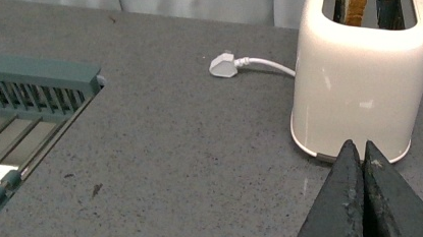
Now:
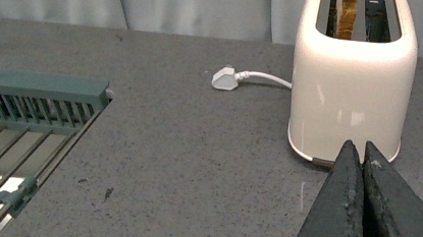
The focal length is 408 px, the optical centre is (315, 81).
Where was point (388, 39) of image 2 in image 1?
[402, 25]
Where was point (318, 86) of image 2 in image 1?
[324, 77]
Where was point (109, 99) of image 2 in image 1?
[100, 85]
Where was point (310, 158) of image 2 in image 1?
[314, 153]
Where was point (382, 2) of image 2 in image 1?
out of view
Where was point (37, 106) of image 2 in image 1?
[25, 92]
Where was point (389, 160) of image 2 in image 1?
[397, 157]
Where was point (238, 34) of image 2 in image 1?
[238, 17]
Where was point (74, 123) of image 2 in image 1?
[65, 110]
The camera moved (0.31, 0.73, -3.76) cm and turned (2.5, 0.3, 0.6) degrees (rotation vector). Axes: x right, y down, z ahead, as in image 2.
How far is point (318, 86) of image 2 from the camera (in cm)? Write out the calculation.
In image 1: (324, 77)
Lens distortion: small
With the camera's turn undone = (324, 77) rotated by (-2.5, -0.3, -0.6) degrees = (322, 95)
Parallax in y = 95 - 86 = 9 px, too small to triangulate
Estimated depth ≈ 41.5 cm
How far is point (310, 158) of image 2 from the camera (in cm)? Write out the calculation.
In image 1: (314, 153)
Lens distortion: small
With the camera's turn undone = (314, 153) rotated by (-2.5, -0.3, -0.6) degrees = (313, 172)
Parallax in y = 172 - 158 = 14 px
Pixels from centre = 172 - 81 = 91 px
Depth = (focal length * move down - pixels from centre * move ahead) / parallax = (408 * 0.73 - 91 * (-3.76)) / 14 = (297.84 - (-342.16)) / 14 = 640 / 14 = 45.7 cm
